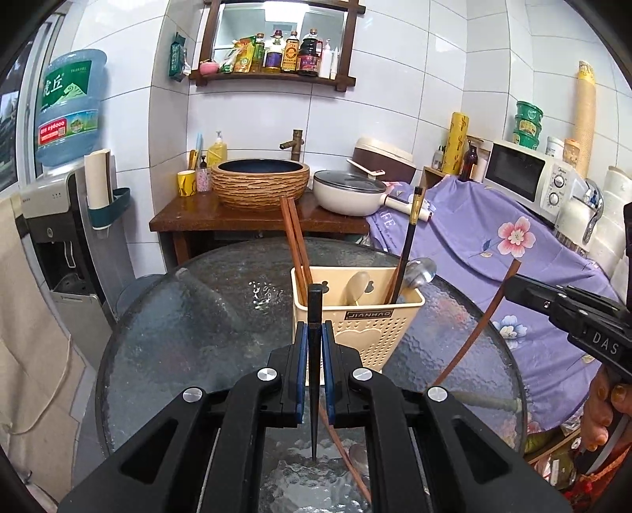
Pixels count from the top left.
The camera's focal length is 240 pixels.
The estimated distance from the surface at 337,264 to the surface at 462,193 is 77.0 cm.
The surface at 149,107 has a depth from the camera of 53.1 cm.
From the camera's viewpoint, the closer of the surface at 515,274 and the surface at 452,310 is the surface at 515,274.
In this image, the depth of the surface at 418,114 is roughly 104.9 cm.
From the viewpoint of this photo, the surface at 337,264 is 59.6 cm away.
